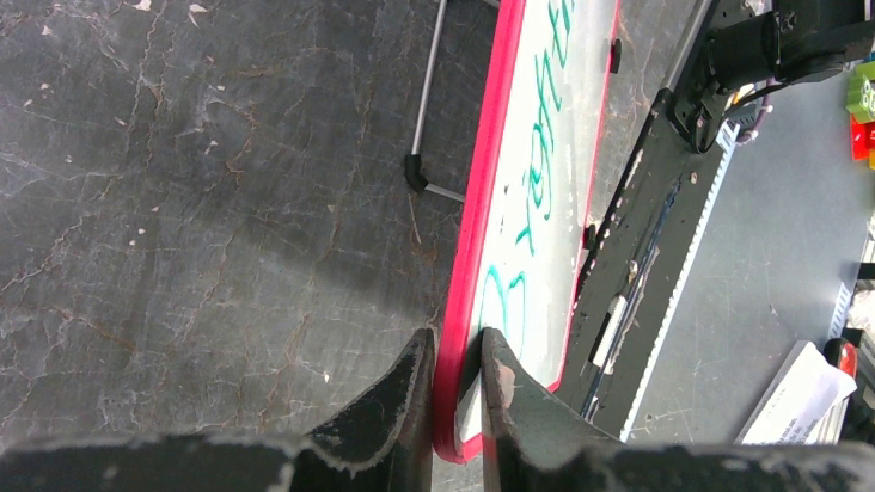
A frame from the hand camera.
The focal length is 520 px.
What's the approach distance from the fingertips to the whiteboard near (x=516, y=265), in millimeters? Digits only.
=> 31
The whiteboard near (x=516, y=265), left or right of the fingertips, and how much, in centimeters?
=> right by 2.0
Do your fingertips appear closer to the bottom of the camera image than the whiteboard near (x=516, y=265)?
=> yes
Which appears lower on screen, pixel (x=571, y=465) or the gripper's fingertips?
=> pixel (x=571, y=465)
